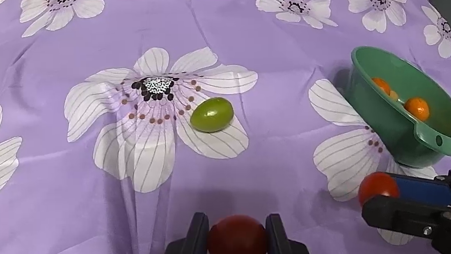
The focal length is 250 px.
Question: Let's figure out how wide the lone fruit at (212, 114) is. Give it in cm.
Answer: 4.7cm, roughly.

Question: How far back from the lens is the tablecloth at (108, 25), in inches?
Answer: Maybe 15.2in.

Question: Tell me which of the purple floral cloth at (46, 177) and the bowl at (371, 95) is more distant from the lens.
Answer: I think the bowl.

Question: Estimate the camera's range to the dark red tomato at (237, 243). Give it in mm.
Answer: Estimated at 105mm.

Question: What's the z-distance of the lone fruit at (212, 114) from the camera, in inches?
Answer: That's 9.8in.

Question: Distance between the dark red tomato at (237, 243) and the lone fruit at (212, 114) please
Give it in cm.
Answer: Approximately 16.7cm.

